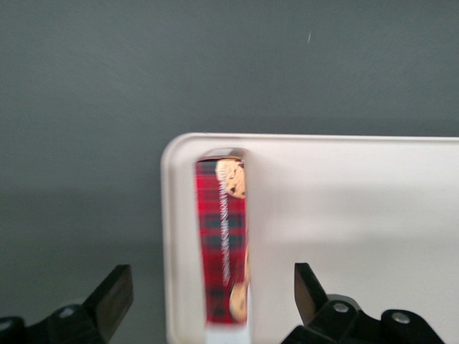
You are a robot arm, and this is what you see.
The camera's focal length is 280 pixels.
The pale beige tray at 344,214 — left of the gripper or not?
No.

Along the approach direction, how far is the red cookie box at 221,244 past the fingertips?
3.9 cm.

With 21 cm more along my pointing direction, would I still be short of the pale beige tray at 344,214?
No.

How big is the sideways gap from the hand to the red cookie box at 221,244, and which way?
Right by 0.5 cm.

